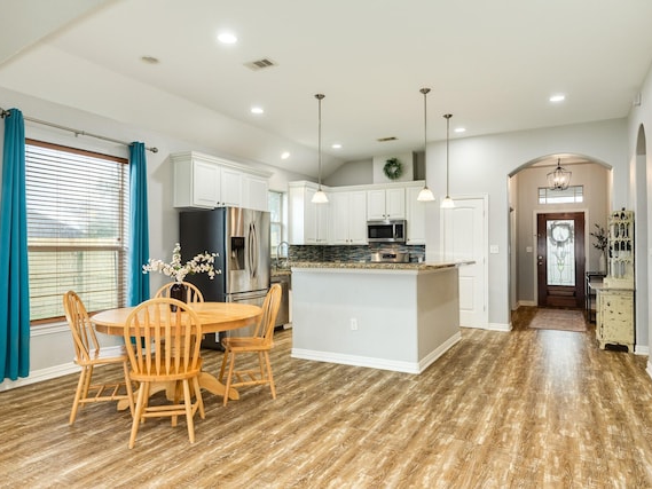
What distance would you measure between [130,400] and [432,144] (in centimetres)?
557

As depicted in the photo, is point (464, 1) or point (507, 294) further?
point (507, 294)

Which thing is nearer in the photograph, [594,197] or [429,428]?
[429,428]

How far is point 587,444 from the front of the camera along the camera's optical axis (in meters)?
2.76

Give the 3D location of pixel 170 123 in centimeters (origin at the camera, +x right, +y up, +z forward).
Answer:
(-181, 141, 542)

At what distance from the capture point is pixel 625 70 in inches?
170

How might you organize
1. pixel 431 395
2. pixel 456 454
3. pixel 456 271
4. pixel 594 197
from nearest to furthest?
1. pixel 456 454
2. pixel 431 395
3. pixel 456 271
4. pixel 594 197

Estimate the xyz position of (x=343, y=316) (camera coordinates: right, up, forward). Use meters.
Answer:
(0.18, -0.74, 4.77)

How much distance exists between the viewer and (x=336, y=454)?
2.69 meters

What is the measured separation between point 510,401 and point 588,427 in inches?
24.9

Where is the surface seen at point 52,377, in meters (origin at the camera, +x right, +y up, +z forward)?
(-2.54, -1.23, 4.34)

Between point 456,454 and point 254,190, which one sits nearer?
point 456,454

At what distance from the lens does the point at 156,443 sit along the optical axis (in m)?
2.84

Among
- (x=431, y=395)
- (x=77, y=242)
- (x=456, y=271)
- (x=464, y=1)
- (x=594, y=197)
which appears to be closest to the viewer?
(x=464, y=1)

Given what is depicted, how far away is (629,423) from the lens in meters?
3.10

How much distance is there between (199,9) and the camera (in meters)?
3.26

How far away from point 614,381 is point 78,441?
167 inches

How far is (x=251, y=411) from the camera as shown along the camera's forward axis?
3.39m

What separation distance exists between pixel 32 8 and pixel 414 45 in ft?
8.77

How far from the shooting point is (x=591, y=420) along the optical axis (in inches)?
124

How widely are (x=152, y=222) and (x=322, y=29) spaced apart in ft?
10.0

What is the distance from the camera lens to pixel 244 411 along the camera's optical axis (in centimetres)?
339

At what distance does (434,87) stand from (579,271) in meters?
6.12
